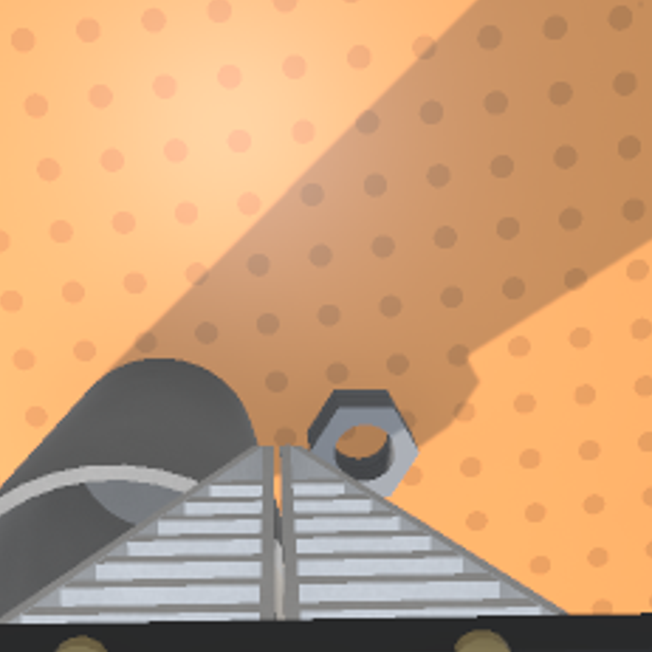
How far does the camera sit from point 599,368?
267mm

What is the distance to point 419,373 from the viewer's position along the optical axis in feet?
0.87

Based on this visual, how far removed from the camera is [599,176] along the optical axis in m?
0.25

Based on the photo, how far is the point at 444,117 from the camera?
24.2 centimetres

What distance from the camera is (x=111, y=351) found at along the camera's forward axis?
25.5 cm

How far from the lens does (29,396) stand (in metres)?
0.26

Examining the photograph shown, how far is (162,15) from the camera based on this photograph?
0.746 ft

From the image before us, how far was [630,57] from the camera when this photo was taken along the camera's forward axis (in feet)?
0.79
